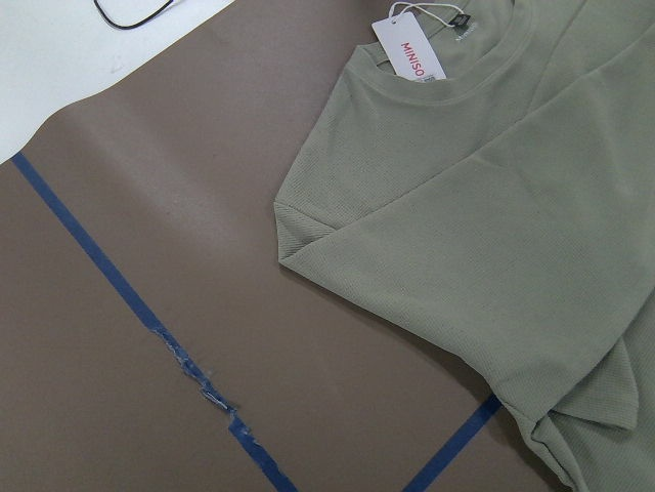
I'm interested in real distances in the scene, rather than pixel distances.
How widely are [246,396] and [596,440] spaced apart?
23.7cm

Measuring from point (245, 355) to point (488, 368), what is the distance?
167mm

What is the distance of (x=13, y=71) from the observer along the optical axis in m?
0.553

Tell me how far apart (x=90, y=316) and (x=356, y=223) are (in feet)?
0.684

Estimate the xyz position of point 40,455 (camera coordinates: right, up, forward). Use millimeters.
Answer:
(-193, -139, 318)

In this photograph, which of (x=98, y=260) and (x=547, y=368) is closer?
(x=547, y=368)

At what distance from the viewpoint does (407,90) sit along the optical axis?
0.409m

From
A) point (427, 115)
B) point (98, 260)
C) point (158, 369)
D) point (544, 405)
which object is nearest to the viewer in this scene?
point (544, 405)

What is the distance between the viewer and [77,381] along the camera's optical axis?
1.095ft

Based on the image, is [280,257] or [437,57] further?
[437,57]

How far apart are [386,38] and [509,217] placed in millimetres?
196

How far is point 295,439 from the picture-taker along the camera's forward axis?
320mm

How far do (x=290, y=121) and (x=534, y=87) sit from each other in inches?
8.36

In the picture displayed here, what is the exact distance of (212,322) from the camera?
0.347 m

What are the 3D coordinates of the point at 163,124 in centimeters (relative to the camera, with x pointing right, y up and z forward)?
(-13.9, 10.5, 40.3)

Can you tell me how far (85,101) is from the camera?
0.411m

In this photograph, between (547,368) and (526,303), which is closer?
(547,368)

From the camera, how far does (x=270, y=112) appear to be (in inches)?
16.00

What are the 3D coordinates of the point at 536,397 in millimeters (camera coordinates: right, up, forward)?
(135, -96, 309)

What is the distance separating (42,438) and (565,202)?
0.414 m

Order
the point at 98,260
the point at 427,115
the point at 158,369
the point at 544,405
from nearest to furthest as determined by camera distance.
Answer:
1. the point at 544,405
2. the point at 158,369
3. the point at 98,260
4. the point at 427,115

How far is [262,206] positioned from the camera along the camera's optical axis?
377mm

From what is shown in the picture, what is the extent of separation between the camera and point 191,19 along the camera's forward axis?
1.891ft
